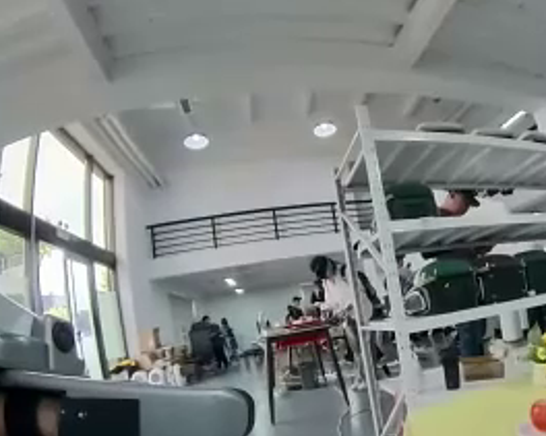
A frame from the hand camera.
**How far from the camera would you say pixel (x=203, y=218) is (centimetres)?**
I'd estimate 747.0 cm.

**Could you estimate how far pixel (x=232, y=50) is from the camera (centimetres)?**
I'd say 212.6 cm.

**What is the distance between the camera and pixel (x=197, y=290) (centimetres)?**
Somewhere near 756.8 cm.

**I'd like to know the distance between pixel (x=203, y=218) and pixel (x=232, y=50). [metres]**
The distance is about 5.600 m.

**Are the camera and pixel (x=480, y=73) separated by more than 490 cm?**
no

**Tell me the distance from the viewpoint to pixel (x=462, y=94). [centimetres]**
Somewhere near 221.4 cm.

